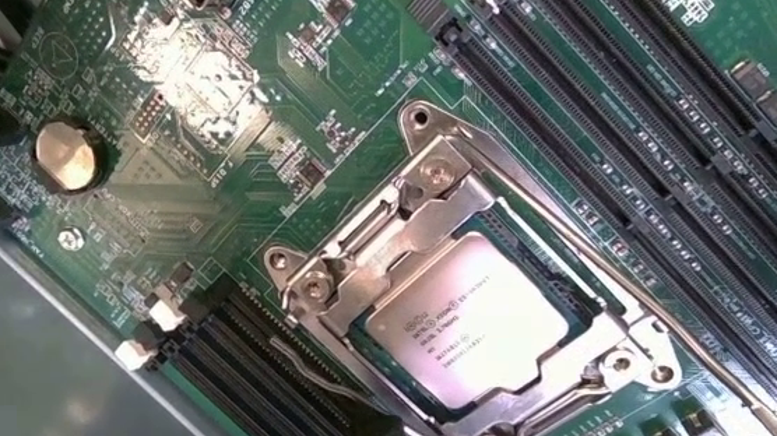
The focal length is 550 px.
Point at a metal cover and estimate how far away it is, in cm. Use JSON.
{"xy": [467, 326], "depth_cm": 14.6}
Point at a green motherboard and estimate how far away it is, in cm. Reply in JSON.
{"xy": [243, 109], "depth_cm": 14.7}
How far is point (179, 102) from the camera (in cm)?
15.0
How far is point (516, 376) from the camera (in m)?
0.149
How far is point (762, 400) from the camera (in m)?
0.142
